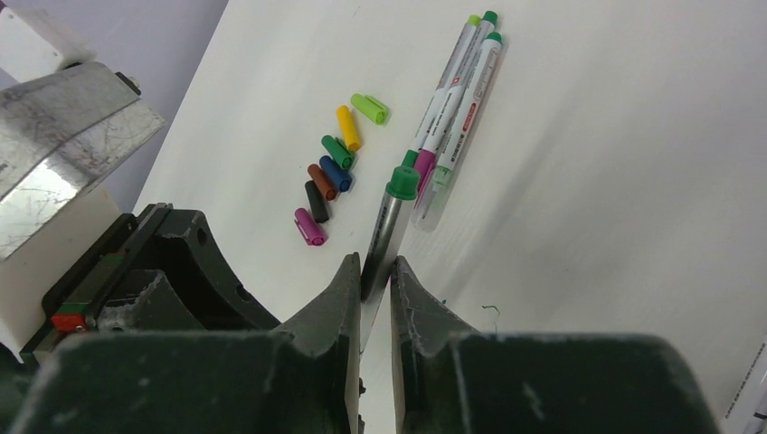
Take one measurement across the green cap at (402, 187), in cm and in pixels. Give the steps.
Actual size ≈ 1.1 cm
Opposite edges: (400, 198), (406, 168)
Size in pixels = √((406 − 400)² + (198 − 168)²) = 31 px
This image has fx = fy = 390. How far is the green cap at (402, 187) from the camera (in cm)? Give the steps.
Distance from the camera = focal length × actual size / size in pixels = 390 × 1.1 / 31 = 13.8 cm
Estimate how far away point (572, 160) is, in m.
0.206
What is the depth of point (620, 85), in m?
0.198
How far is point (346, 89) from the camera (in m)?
0.348
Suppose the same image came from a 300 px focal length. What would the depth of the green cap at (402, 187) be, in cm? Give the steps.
Distance from the camera = focal length × actual size / size in pixels = 300 × 1.1 / 31 = 10.6 cm
